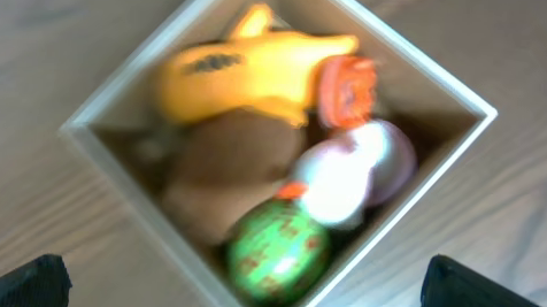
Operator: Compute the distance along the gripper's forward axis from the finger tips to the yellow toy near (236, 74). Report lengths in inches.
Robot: 7.4 in along the approach axis.
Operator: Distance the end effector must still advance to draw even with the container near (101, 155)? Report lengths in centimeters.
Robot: That'd be 14.3 cm.
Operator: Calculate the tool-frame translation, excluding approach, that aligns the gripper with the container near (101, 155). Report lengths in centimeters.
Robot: The sideways and vertical offset from the gripper's axis to the container near (101, 155) is 8.8 cm left and 4.1 cm down.
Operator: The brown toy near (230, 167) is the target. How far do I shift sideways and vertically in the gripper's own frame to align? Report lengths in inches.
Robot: The sideways and vertical offset from the gripper's axis to the brown toy near (230, 167) is 0.2 in left and 2.0 in down.
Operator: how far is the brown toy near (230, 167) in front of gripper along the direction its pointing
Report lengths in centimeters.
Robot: 14.5 cm forward.
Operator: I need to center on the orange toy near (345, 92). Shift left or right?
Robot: For the orange toy near (345, 92), it's right.
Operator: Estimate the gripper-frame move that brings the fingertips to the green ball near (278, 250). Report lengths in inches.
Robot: You'd move 1.0 in right, 3.4 in down and 4.2 in forward.
